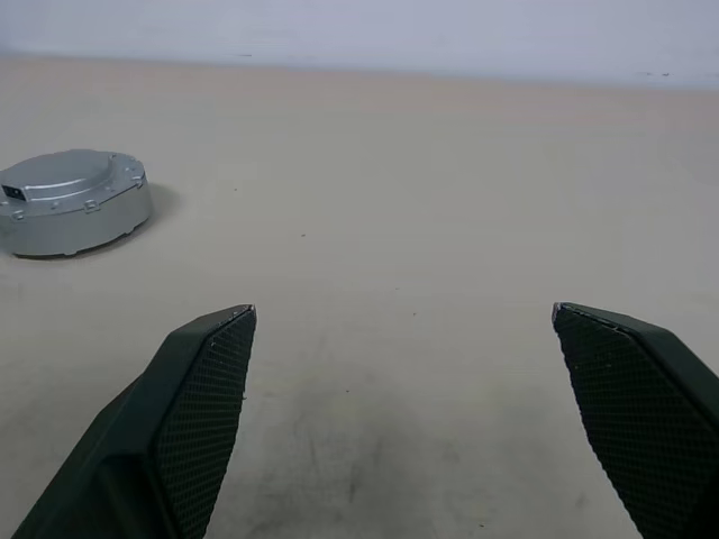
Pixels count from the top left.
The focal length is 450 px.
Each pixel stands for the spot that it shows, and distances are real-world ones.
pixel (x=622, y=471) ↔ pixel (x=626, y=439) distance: 0.006 meters
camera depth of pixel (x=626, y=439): 0.077 meters
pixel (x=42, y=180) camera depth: 0.213 meters
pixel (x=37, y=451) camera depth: 0.147 meters
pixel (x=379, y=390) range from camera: 0.166 meters
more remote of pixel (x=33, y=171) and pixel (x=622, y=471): Pixel (x=33, y=171)
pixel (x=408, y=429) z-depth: 0.153 meters
